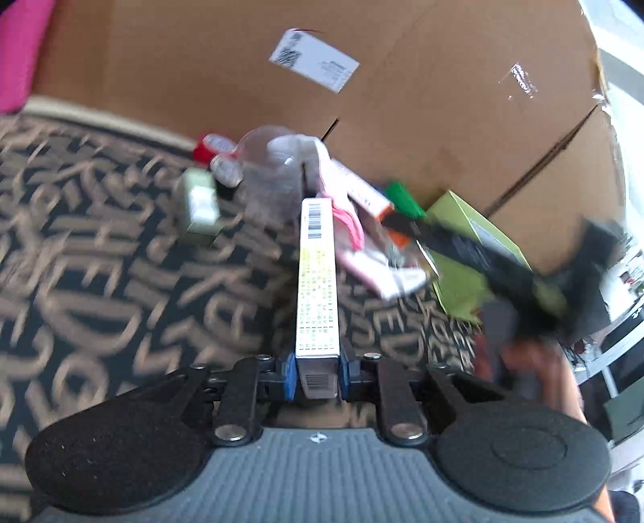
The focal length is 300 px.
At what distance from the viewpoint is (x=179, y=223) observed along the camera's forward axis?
0.19 metres

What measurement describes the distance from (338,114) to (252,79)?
98 millimetres

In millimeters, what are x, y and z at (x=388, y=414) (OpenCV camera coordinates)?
(17, 34, 67)

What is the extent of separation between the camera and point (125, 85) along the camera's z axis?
0.20 meters

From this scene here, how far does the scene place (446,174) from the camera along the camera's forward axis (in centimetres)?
37.7

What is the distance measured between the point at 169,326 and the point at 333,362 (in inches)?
3.60

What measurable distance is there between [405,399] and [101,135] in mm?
289

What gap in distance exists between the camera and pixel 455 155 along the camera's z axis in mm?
352

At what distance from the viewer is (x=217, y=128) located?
27.1 cm

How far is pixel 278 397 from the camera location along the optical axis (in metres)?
0.10

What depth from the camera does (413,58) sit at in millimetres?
243

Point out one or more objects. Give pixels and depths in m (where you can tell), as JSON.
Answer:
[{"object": "pink-and-white packet", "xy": [350, 225]}, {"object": "pale green box", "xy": [199, 207], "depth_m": 0.182}, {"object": "lime-green bin", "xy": [467, 225], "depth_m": 0.349}, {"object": "clear plastic cup", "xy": [267, 160]}, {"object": "long narrow white box", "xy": [316, 281], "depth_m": 0.145}]

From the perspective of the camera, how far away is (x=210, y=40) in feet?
0.65

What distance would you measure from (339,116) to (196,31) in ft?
0.57

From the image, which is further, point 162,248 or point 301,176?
point 301,176

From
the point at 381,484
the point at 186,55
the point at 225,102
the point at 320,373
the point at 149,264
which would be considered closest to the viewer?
the point at 381,484

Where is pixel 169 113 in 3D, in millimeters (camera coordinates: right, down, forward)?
(-149, -162, 242)
